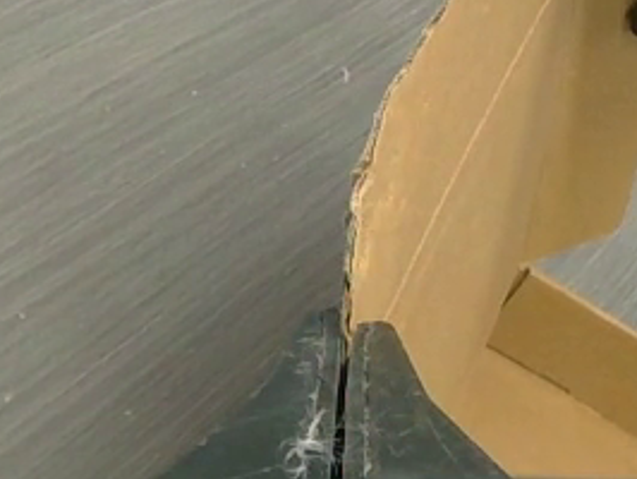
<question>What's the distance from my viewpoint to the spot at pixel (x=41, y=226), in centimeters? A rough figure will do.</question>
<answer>48 centimeters</answer>
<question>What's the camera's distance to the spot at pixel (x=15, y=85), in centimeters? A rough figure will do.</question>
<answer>53 centimeters</answer>
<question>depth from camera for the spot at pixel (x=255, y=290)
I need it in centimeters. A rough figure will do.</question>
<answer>50 centimeters</answer>
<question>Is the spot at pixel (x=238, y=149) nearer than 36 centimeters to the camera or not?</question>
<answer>no</answer>
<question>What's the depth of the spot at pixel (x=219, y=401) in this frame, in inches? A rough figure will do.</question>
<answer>18 inches</answer>
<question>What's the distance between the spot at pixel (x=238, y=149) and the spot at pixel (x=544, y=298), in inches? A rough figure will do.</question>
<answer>8 inches</answer>
